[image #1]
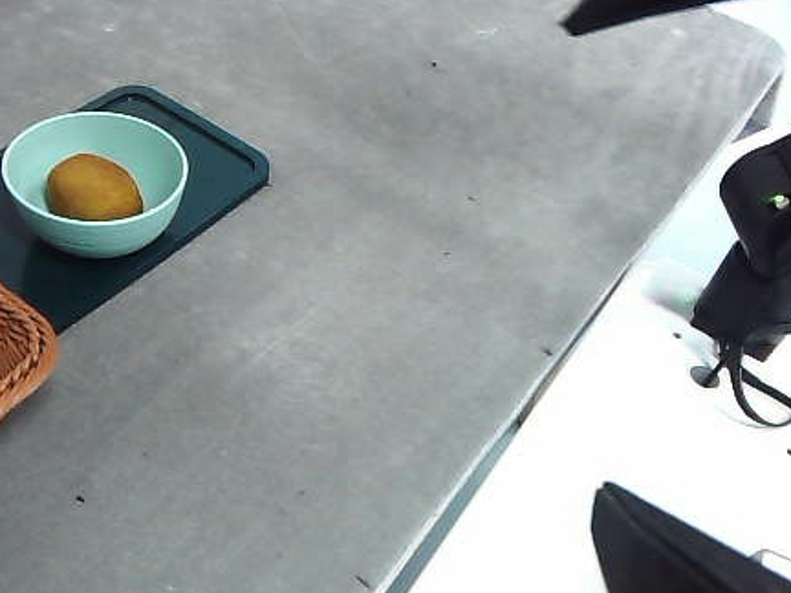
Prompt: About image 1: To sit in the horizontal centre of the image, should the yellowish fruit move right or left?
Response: right

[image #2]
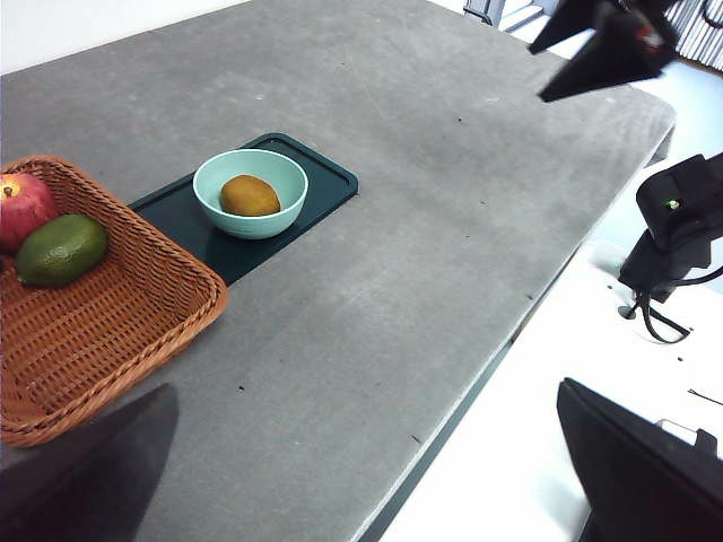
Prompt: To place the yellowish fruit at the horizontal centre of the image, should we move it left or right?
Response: right

